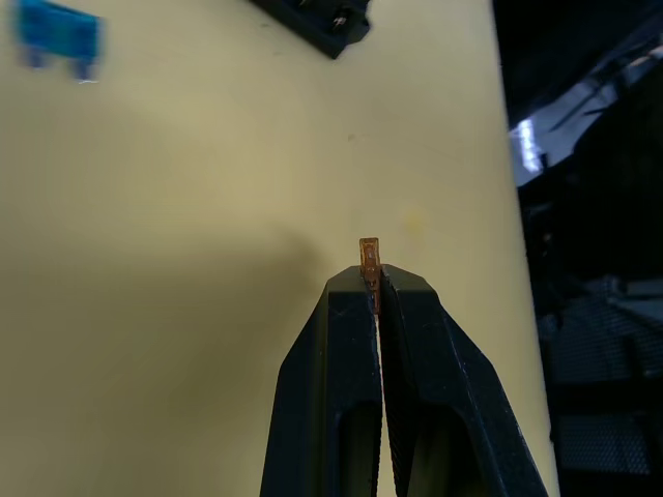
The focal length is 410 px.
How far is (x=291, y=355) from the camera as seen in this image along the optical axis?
68 millimetres

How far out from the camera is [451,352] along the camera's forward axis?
64 millimetres

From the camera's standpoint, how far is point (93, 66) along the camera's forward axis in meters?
0.118

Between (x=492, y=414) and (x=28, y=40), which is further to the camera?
(x=28, y=40)

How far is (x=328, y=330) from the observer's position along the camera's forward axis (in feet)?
0.219

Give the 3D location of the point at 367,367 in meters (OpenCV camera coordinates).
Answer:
(0.005, 0.018, 0.061)

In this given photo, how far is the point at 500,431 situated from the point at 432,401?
0.010 m

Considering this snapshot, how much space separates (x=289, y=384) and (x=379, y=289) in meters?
0.034

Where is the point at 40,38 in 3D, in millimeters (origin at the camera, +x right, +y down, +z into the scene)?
(-78, -55, 109)

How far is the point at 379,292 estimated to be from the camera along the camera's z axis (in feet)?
0.295

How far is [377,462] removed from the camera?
6.3cm

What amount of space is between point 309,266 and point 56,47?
0.093m

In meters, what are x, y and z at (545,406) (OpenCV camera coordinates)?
(0.106, 0.080, 0.202)

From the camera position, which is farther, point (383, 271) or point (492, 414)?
point (383, 271)

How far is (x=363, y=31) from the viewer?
7.23 inches

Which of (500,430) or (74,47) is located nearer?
(500,430)

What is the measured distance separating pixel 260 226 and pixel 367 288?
0.178ft

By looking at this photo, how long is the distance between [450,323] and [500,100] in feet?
0.977

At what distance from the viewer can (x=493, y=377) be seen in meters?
0.065

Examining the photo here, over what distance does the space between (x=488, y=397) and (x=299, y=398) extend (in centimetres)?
2.8

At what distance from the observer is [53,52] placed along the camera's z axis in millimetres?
112
